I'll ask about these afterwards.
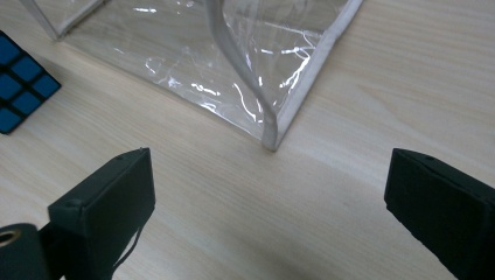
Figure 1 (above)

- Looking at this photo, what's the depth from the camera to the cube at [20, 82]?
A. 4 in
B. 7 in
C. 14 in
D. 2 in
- B
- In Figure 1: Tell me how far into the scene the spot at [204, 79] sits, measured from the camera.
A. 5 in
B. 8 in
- B
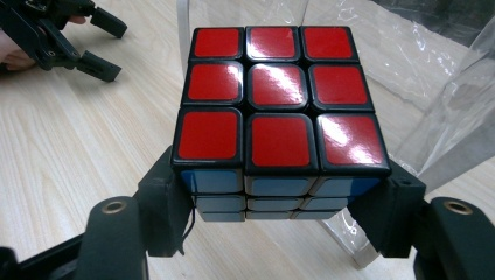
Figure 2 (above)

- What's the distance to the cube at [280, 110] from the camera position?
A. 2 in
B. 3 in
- B
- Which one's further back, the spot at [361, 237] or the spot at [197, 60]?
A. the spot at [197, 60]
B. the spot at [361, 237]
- B
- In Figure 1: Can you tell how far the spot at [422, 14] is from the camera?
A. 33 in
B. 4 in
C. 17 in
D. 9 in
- D
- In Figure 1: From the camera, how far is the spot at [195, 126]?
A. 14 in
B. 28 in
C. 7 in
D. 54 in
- C
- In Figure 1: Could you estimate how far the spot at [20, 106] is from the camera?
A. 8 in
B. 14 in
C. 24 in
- A
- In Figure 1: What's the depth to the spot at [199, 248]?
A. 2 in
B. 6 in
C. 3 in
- B
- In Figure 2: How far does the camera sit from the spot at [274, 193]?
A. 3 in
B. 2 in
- A
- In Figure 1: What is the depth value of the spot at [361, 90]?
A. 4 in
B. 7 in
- B
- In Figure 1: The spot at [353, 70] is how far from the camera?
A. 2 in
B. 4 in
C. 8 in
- C
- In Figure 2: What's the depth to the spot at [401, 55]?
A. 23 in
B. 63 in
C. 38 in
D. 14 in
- D
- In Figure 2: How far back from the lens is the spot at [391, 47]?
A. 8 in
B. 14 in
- B
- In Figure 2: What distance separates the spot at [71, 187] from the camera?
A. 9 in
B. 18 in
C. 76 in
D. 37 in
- A
